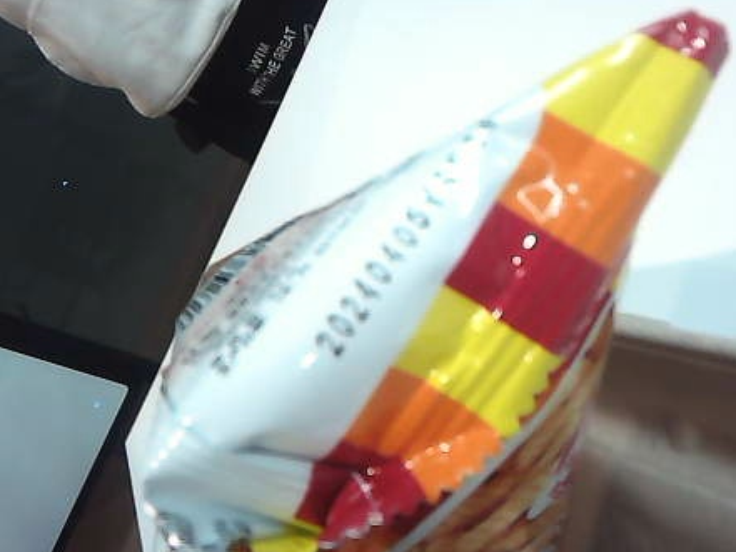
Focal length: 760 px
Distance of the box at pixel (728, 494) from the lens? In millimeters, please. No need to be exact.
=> Roughly 195 millimetres.
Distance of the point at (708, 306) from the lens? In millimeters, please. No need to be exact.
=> Roughly 224 millimetres.
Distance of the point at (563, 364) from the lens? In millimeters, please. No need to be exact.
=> Roughly 91 millimetres.
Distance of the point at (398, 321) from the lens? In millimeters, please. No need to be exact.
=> Roughly 85 millimetres.
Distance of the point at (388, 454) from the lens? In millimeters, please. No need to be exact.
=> Roughly 88 millimetres.
